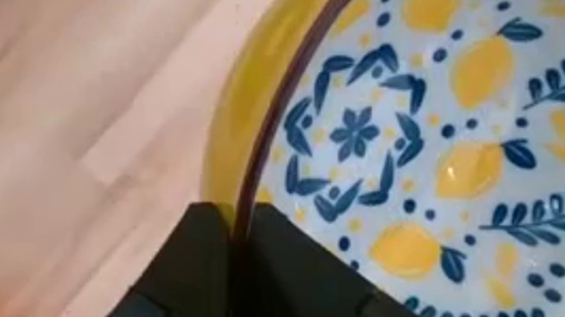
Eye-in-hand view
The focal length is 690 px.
Of pixel column 413, row 90 and pixel column 143, row 152, the more distant from the viewpoint is pixel column 143, row 152.
The distance between the lens and pixel column 54, row 30 is 35.4cm.
Taking depth into account, pixel column 447, row 101 and pixel column 139, row 313 are 11.3cm apart.
The z-distance from the camera to pixel column 139, row 313 is 6.9cm.
